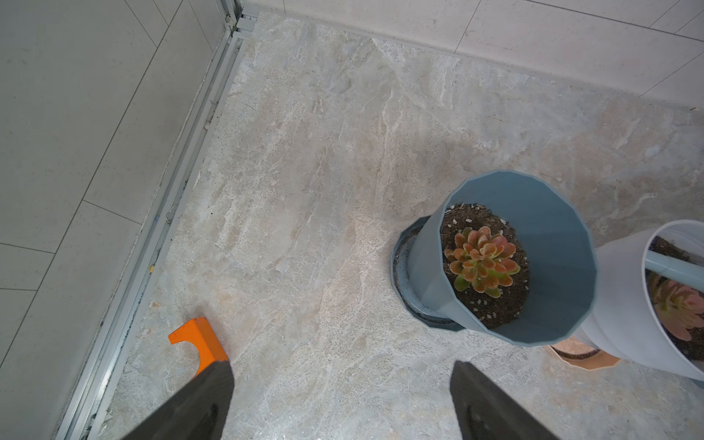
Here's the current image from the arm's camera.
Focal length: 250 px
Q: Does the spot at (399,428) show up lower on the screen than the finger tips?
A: Yes.
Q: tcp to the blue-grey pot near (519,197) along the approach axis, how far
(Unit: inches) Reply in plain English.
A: Only counting the approach direction, the blue-grey pot near (519,197) is forward of the fingertip plane by 6.7 inches.
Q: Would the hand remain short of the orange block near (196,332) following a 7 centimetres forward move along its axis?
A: yes
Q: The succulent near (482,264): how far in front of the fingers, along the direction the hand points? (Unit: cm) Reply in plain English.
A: The gripper's remaining advance to be level with the succulent near (482,264) is 13.1 centimetres.
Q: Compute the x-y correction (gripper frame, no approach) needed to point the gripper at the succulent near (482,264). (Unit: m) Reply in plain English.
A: The in-plane displacement from the gripper axis to the succulent near (482,264) amounts to 0.133 metres right and 0.043 metres down.
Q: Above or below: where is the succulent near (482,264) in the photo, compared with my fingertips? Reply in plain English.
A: In the photo, the succulent near (482,264) is above the fingertips.
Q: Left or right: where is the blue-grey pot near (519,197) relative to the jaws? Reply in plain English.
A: With respect to the fingers, the blue-grey pot near (519,197) is located on the right.
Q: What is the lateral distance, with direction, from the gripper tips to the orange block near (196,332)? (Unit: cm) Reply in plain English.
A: To line the gripper up with the orange block near (196,332), it needs to move 15.3 centimetres left.
